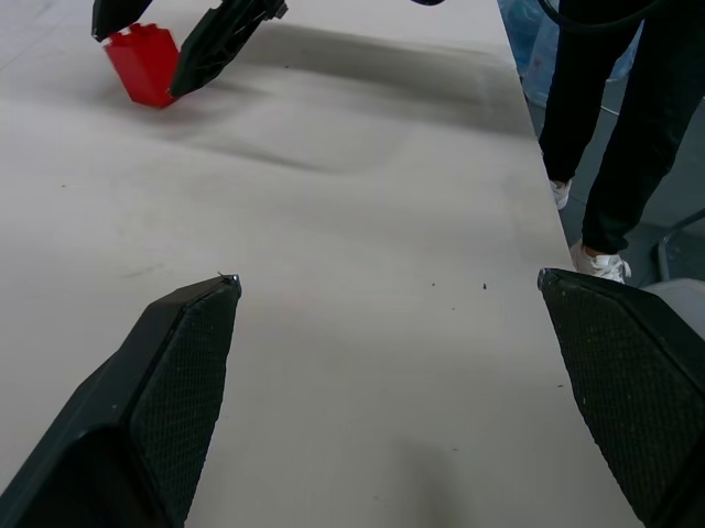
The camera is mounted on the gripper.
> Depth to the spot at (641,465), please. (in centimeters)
around 6.7cm
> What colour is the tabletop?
The tabletop is a pale greyish white.
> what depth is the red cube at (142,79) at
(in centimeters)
around 25.5cm
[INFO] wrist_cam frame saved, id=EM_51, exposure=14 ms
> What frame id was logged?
EM_51
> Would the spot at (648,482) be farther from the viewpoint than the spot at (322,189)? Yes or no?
no
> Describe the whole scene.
Two dark gripper fingers with textured inner faces reach in from the lower corners over a mostly bare, pale table with a few specks on it. At the top left, another black gripper is at a red block with studs. Beyond the table's right edge, someone in dark trousers and white shoes stands on a grey floor.
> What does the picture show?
A pale table seen between two dark gripper fingers, with another black gripper at the top left holding a red block and a person's legs at the right.
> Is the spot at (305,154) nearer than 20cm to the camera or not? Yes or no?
no
